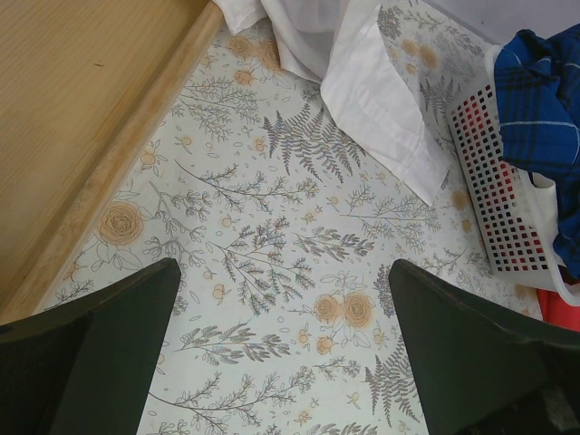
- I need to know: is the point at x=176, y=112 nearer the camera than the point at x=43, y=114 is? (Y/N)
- N
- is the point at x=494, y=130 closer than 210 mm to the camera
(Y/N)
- N
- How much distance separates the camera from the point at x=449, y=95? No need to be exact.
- Around 569 mm
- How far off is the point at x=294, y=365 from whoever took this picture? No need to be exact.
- Around 348 mm
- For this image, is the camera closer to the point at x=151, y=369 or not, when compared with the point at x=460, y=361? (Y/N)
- N
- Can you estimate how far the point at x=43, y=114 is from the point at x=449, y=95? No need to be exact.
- Around 553 mm
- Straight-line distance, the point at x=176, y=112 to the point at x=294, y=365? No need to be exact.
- Around 278 mm
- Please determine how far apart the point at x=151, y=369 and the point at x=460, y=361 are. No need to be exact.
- Around 100 mm
